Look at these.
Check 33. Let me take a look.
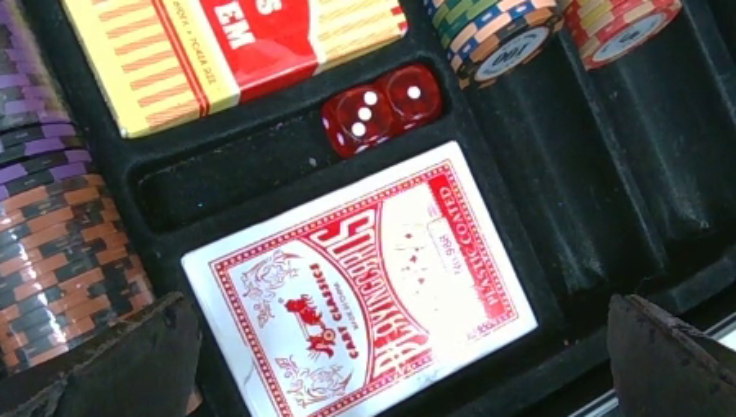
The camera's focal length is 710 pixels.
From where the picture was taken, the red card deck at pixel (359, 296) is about 20.7 cm away.
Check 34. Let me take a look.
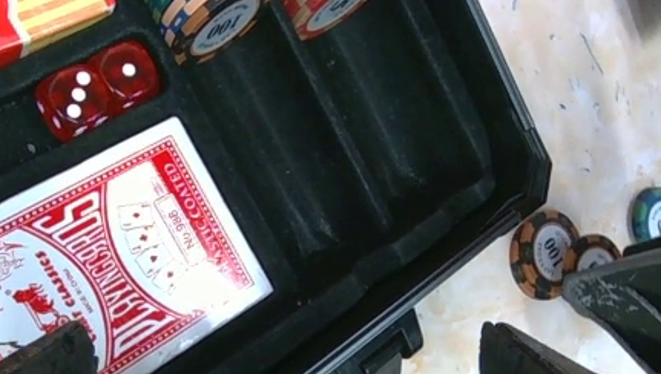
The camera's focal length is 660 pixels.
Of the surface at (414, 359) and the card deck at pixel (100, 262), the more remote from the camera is the surface at (414, 359).
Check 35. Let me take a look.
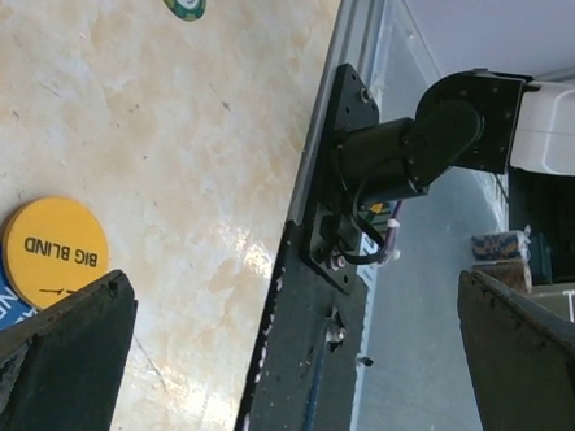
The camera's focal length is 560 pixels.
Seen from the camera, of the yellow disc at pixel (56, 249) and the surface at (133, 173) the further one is the surface at (133, 173).
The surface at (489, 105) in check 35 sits 36.6 cm from the camera.
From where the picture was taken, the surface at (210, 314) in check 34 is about 20.4 cm away.
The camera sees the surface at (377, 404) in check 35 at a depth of 45.4 cm.
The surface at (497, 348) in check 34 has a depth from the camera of 13.6 cm.
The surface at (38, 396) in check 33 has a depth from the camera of 9.2 cm.
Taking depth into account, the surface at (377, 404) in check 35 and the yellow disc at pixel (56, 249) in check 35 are 31.3 cm apart.
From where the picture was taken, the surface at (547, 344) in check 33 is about 22.0 cm away.
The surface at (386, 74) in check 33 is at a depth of 22.2 cm.
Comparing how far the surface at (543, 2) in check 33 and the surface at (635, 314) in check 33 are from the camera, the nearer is the surface at (635, 314) in check 33.
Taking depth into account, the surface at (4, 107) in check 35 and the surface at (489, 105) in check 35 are 28.5 cm apart.
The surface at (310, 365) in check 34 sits 19.4 cm from the camera.
